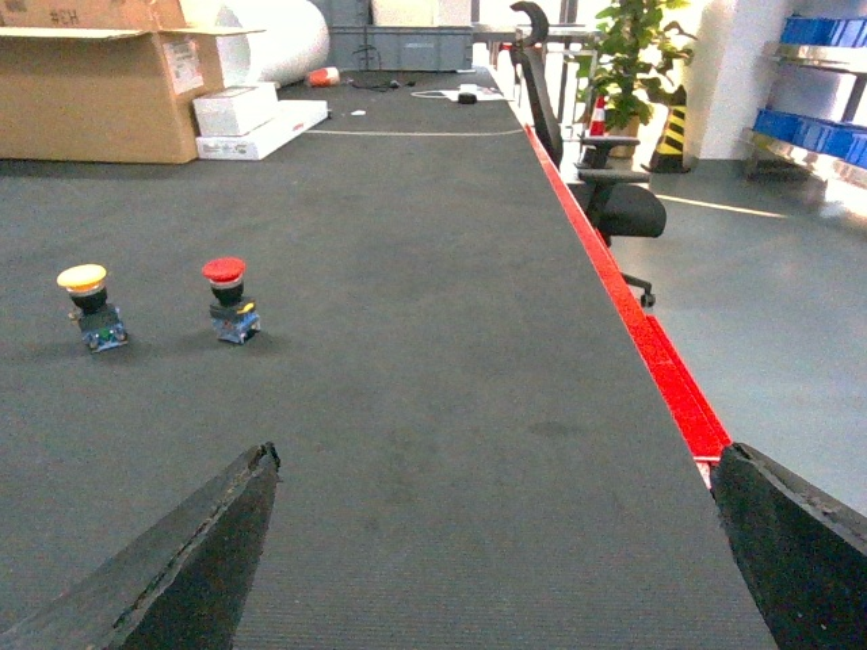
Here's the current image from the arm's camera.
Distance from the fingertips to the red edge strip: 16 inches.
